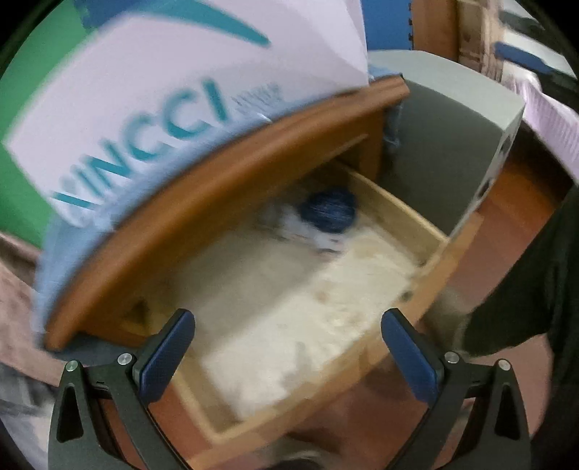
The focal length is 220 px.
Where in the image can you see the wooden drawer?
(431,253)

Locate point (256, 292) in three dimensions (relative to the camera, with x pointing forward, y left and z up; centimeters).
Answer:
(31.5, 4.6, -6.7)

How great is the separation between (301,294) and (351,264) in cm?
8.4

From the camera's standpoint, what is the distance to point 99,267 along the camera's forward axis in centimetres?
10.9

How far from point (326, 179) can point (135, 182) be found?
29.6 cm

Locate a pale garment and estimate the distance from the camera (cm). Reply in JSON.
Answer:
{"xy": [290, 224], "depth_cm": 32.6}

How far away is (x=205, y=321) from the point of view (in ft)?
1.00

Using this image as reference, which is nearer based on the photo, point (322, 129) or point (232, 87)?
point (232, 87)

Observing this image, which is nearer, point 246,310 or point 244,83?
point 244,83

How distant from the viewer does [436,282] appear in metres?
0.19

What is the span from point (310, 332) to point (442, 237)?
20.8cm

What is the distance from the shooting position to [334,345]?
25.9 centimetres

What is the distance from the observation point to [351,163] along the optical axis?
301 mm

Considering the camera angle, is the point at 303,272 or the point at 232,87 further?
the point at 303,272

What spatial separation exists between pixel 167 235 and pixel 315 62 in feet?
0.51

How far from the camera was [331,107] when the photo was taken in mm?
146

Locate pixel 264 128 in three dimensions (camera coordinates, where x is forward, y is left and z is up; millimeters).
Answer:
(133, 16, 78)

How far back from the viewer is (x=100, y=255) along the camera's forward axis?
0.350 ft

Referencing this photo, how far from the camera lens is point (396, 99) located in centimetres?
17.3
